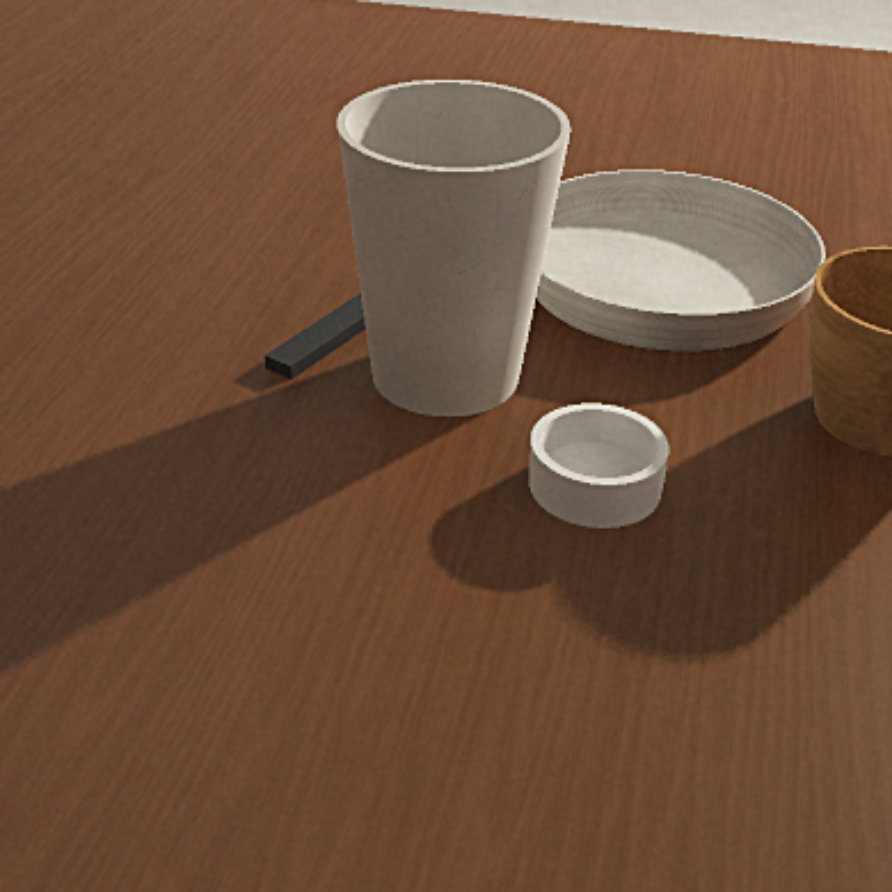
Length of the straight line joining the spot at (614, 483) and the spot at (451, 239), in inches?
3.9
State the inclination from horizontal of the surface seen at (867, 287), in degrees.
85
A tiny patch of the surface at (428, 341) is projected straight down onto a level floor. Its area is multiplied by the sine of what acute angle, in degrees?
7
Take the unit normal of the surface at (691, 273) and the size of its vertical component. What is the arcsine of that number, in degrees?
90
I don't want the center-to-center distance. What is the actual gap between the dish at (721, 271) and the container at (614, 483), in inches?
2.6
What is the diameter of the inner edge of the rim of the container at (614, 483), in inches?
1.6
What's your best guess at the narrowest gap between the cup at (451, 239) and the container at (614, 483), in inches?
1.3
